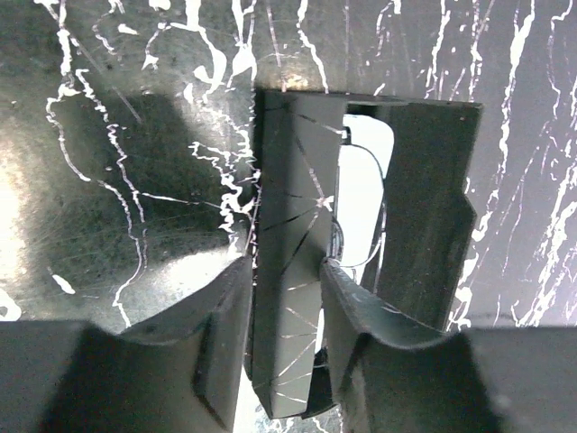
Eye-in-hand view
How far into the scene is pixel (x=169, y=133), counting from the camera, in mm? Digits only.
130
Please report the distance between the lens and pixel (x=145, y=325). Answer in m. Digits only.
0.076
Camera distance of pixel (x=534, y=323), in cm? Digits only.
39.1
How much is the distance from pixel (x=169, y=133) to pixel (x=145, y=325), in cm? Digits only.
7.8
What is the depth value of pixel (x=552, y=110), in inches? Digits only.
9.8
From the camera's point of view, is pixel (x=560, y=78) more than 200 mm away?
Yes
